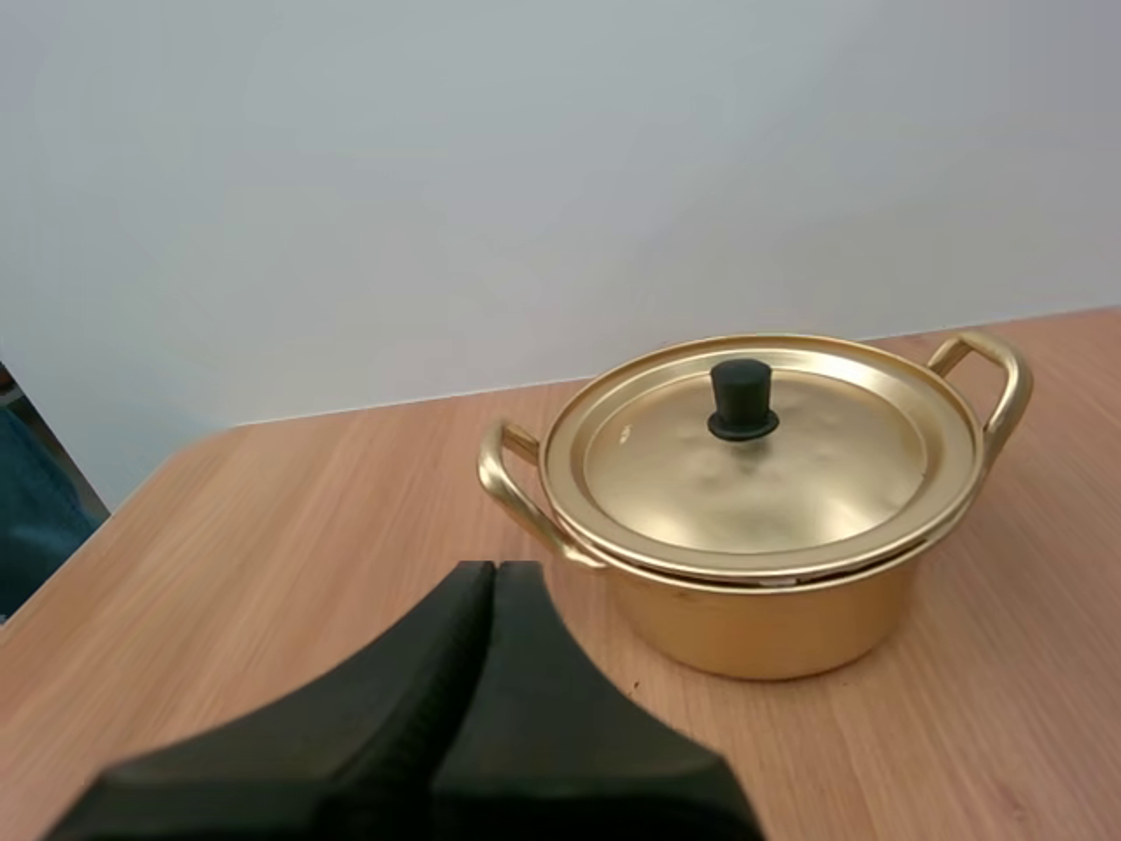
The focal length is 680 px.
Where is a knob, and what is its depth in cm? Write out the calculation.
Pixel: (741, 402)
Edges: (743, 360), (743, 440)
Size in the image = 440 - 360 = 80 px
Actual size ≈ 3.2 cm
Distance = focal length · actual size / size in the image = 680 · 3.2 / 80 = 27.2 cm
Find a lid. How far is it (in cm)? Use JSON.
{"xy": [822, 472], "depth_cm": 24.4}
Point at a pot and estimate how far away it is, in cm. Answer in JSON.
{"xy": [771, 624], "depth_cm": 22.6}
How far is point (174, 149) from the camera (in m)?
0.43
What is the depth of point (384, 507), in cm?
40.3
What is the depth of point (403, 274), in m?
0.47
